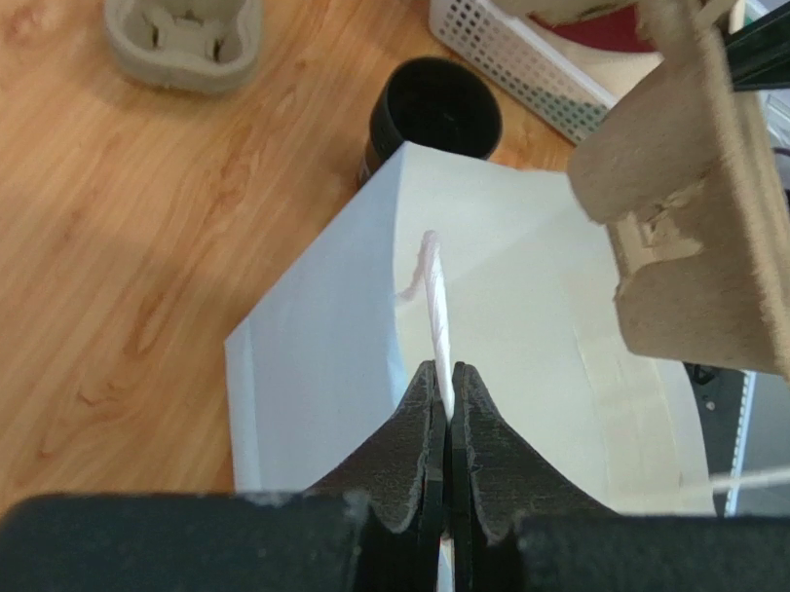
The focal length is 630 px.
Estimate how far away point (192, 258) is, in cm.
47.3
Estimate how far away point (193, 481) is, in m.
0.429
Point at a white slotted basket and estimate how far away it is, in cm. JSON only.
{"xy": [493, 40], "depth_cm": 57.1}
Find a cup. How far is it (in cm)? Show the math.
Pixel: (436, 110)
Opposite edges: (369, 125), (495, 99)
Size in the image = √((495 - 369)² + (125 - 99)²) = 129 px
Physical size ≈ 9.5 cm
Depth = focal length · physical size / size in the image = 630 · 9.5 / 129 = 46.4 cm
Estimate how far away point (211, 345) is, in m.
0.460
